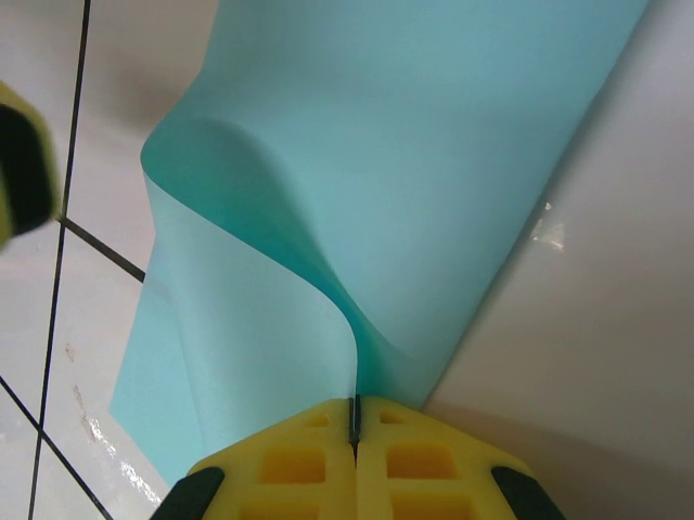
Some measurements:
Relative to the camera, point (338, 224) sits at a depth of 0.094 metres.
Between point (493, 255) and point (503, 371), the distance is 0.021 metres.
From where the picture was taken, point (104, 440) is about 0.161 metres away.
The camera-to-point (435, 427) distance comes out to 0.075 metres.
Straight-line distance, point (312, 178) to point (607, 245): 0.059 metres.
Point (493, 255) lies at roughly 0.078 metres from the camera.
